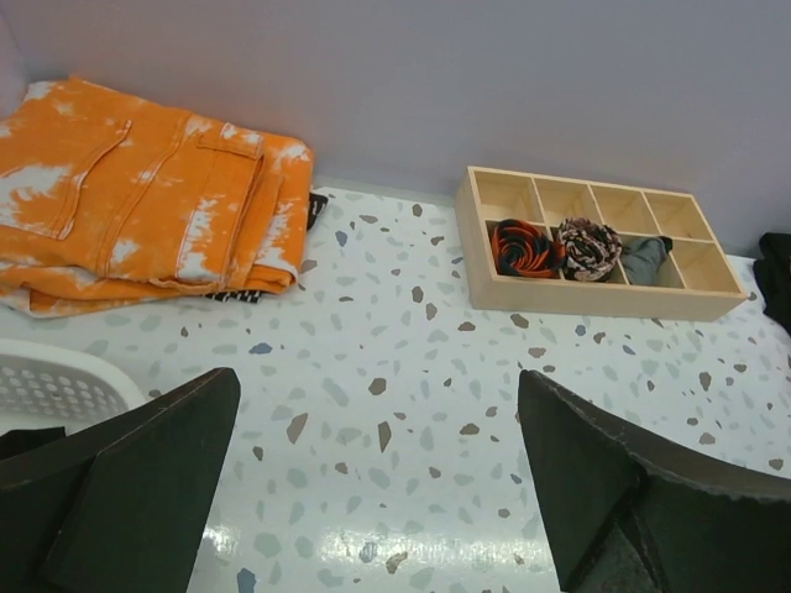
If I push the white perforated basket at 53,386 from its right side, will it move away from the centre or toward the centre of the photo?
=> Away from the centre
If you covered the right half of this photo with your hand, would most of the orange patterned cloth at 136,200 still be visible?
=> Yes
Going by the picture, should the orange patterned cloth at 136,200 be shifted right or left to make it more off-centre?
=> Left
